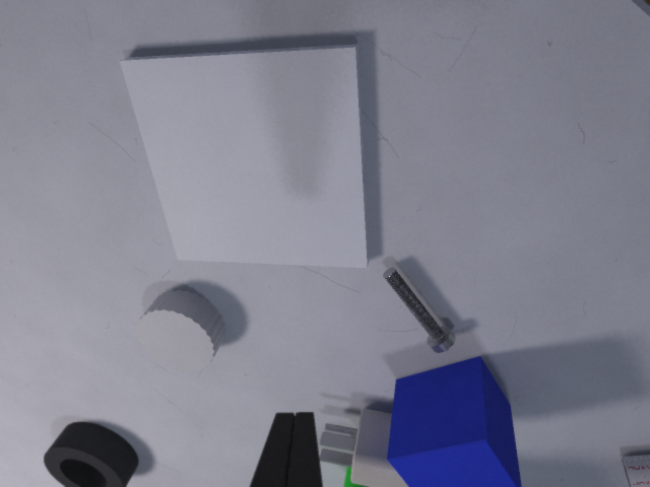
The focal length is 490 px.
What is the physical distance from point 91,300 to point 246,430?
0.112 metres

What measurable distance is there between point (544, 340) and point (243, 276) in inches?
5.23

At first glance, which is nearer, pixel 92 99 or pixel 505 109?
pixel 505 109

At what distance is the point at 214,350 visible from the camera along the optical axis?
0.231 metres

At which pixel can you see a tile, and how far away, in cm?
[257, 153], 18.2 cm

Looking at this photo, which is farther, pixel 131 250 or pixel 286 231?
pixel 131 250

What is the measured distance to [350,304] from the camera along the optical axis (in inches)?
8.57

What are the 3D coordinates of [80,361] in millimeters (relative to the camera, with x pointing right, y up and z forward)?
(-140, -68, 281)

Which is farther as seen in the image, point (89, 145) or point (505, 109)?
point (89, 145)

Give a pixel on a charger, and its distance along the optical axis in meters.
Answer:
(364, 448), 0.228 meters

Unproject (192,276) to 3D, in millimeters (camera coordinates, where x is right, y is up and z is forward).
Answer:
(-62, -15, 228)

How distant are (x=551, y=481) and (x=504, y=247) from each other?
145 millimetres

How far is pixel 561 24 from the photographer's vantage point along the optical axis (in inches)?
5.72

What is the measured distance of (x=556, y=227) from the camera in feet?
0.587

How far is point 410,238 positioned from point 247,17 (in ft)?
0.326

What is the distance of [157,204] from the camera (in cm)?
21.1

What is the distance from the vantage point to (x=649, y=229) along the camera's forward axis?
0.565 feet

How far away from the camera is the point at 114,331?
0.855ft

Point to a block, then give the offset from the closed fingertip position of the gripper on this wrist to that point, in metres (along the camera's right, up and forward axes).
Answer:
(453, 429), offset (0.058, -0.022, 0.063)

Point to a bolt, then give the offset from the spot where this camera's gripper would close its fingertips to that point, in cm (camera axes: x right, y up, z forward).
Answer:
(436, 332), offset (5.4, 1.4, 7.6)

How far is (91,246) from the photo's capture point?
0.759 ft
